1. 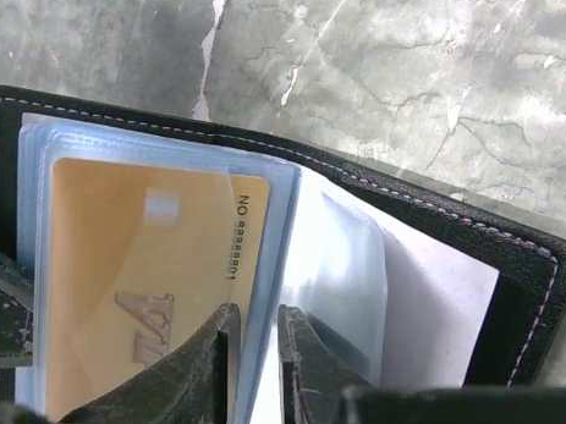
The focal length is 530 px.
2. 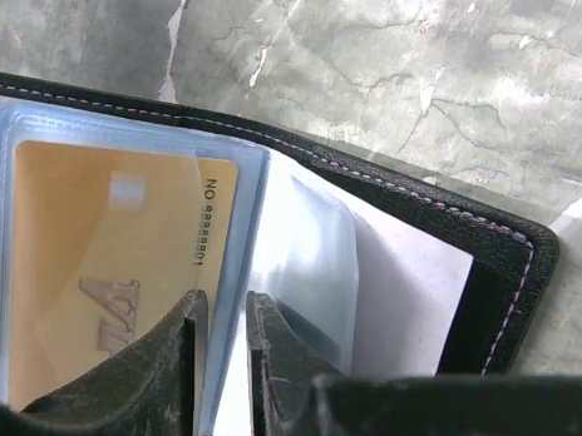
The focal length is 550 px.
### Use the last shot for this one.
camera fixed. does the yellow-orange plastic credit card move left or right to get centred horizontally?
right

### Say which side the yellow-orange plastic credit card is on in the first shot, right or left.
left

